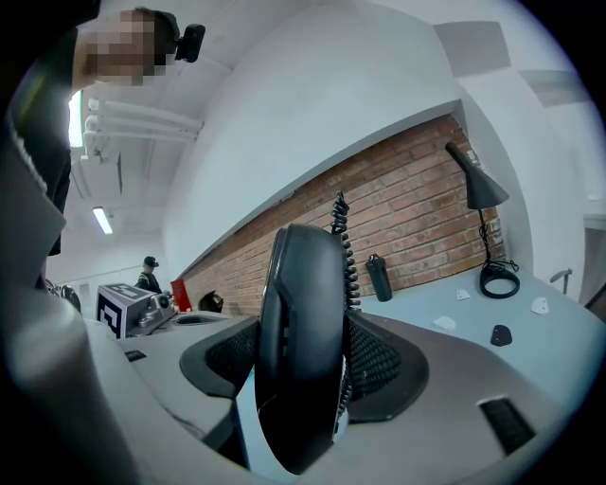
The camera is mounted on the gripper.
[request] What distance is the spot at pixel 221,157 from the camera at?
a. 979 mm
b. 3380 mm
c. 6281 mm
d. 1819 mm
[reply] a
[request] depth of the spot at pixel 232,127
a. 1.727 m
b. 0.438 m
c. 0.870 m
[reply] c
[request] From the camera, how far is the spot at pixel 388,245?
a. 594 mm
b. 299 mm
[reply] a
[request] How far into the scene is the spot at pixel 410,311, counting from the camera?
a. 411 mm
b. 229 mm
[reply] a
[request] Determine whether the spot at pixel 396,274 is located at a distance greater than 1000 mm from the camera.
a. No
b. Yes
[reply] a
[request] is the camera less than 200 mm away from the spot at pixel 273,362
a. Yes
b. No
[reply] a
